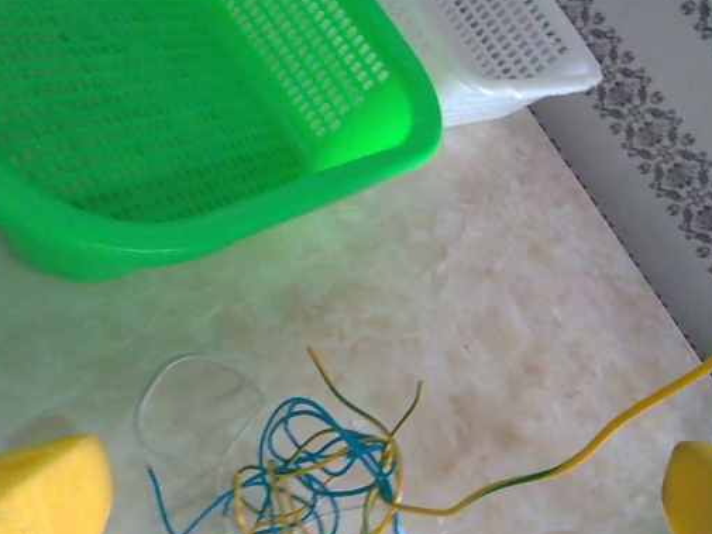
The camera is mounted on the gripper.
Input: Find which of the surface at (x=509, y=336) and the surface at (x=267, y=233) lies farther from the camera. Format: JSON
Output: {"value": "surface at (x=509, y=336)"}
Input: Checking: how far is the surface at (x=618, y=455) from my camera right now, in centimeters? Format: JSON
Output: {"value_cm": 42.9}
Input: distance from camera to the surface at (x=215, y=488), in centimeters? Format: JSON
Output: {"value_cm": 25.9}
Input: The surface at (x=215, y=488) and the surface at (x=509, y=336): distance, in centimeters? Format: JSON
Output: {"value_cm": 25.5}
